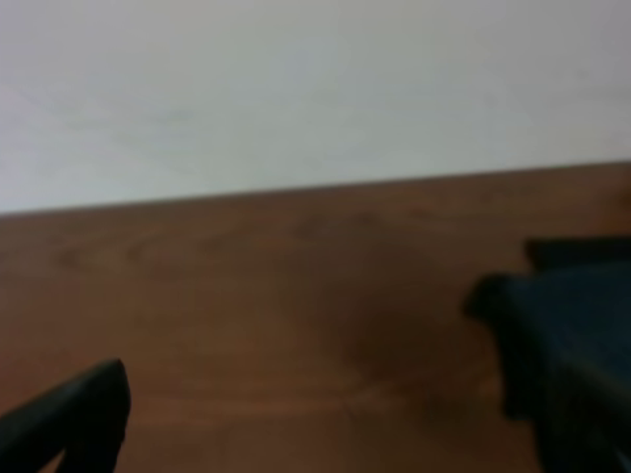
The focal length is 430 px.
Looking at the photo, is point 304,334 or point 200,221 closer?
point 304,334

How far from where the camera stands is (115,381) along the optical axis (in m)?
0.09

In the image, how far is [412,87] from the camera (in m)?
0.54

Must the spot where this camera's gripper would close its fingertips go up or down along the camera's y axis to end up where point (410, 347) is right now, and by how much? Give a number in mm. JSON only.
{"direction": "down", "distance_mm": 90}

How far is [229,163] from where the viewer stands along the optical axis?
1.999ft

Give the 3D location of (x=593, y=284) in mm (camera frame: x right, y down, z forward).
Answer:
(323, 56, 478)

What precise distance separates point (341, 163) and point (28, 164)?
428 millimetres

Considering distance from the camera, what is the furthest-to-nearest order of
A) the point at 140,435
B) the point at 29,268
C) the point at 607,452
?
the point at 29,268 > the point at 140,435 > the point at 607,452

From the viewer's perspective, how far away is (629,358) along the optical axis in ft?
1.39

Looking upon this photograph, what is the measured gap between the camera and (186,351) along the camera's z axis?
489 millimetres

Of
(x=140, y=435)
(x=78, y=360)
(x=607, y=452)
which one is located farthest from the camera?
(x=78, y=360)

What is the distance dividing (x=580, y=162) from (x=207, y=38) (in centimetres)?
57.8

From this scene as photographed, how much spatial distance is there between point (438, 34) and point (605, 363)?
403 millimetres

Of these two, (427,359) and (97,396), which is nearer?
(97,396)

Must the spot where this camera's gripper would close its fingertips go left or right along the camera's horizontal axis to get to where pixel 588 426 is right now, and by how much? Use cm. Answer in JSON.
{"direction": "right", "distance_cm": 4.7}

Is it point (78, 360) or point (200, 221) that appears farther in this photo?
point (200, 221)

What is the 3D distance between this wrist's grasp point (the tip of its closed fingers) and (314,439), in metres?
0.36

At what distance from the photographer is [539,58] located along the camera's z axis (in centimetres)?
52.0

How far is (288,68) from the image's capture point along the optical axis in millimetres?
511

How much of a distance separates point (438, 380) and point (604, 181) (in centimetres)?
42.8

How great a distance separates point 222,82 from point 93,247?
0.29m

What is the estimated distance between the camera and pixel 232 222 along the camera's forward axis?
61.6 centimetres

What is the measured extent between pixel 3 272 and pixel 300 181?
16.46 inches

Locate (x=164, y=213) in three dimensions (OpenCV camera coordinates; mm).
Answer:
(-220, -34, 636)

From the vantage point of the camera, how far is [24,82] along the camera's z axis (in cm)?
50.4

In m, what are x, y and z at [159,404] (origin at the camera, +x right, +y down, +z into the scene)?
(-0.162, 0.175, 0.451)

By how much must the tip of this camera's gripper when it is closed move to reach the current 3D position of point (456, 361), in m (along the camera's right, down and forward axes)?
(0.151, 0.103, 0.365)
